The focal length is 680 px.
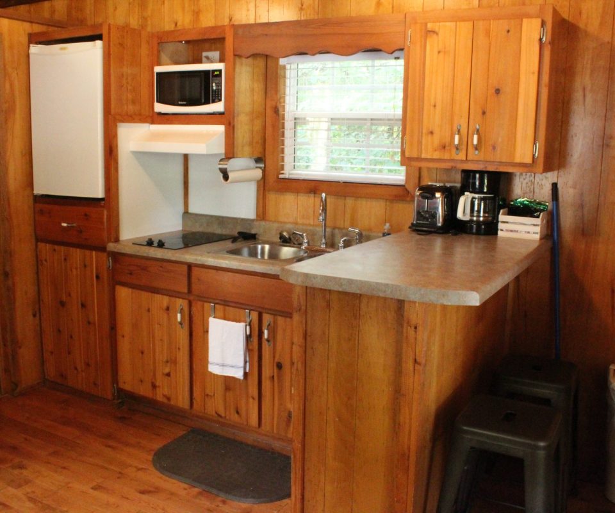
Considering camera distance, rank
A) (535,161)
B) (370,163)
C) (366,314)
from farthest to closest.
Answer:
1. (370,163)
2. (535,161)
3. (366,314)

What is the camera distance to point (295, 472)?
2.40 m

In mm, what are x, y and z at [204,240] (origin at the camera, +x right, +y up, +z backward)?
(-573, 88, -3814)

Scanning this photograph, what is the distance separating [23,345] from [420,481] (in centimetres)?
275

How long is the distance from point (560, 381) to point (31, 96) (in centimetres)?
313

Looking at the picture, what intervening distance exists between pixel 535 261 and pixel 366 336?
1.29m

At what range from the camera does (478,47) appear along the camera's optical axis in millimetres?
2848

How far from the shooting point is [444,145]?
9.78ft

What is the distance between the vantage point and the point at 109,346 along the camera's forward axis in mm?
3826

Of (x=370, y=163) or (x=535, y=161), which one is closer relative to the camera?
(x=535, y=161)

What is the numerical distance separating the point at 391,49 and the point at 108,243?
5.91ft

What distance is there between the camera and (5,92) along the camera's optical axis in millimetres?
3768

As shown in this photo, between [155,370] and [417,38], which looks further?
[155,370]

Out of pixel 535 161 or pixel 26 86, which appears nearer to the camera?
pixel 535 161

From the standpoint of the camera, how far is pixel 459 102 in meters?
2.92

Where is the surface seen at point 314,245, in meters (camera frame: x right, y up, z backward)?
(0.04, 0.06, -3.70)

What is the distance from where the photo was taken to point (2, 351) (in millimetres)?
3949

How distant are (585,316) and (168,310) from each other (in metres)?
2.04

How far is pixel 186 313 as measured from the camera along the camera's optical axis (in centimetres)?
349

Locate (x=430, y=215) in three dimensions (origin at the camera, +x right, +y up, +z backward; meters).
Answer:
(0.56, 0.19, -3.12)

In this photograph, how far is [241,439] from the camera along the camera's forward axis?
3.49m

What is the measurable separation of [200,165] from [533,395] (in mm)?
2350

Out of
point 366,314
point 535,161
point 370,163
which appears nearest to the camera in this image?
point 366,314
